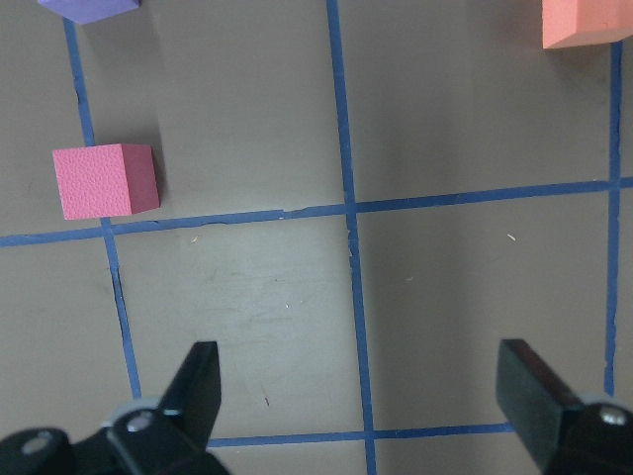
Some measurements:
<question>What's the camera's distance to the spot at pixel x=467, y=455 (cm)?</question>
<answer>Roughly 47.7 centimeters</answer>
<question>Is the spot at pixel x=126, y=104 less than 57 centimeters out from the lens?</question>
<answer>Yes</answer>
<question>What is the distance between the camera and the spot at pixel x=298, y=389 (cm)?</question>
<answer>Roughly 47.4 centimeters</answer>
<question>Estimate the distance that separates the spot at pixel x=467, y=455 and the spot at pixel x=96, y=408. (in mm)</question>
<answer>Roughly 393 millimeters</answer>
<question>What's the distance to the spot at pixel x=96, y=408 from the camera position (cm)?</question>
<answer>Roughly 49.2 centimeters</answer>
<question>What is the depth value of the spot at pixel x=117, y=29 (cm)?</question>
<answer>Roughly 41.6 centimeters</answer>
